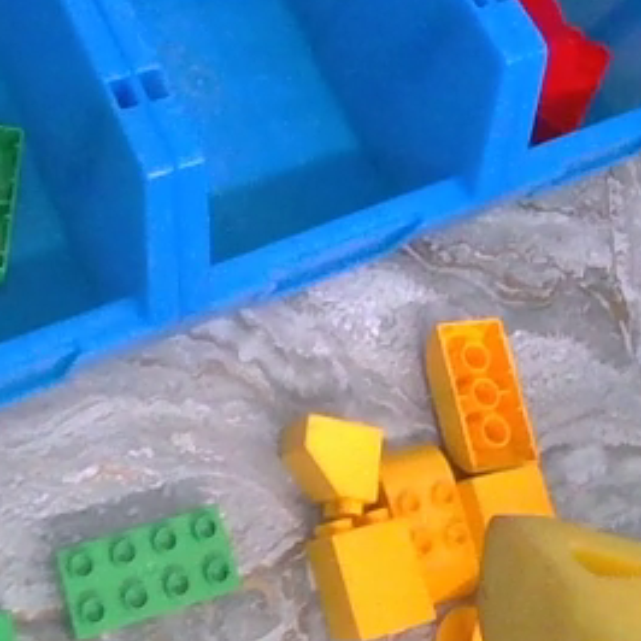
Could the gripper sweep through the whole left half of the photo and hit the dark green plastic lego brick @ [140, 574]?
yes
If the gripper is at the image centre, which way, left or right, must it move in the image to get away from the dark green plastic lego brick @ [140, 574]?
right
